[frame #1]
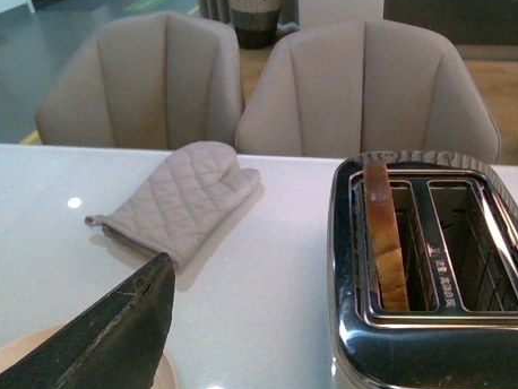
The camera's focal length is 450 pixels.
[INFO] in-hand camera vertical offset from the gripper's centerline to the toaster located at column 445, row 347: 0.149 m down
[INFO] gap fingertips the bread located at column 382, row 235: 0.212 m
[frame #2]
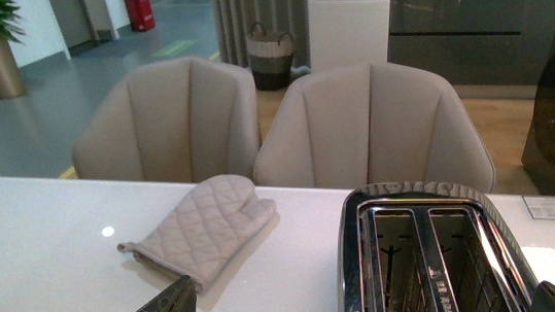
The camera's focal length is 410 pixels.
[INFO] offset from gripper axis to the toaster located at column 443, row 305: 0.076 m right; 0.148 m down
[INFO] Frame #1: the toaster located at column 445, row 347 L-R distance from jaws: 0.064 m right
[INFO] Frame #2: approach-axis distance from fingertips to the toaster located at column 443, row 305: 0.147 m
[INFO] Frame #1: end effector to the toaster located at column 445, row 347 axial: 0.098 m
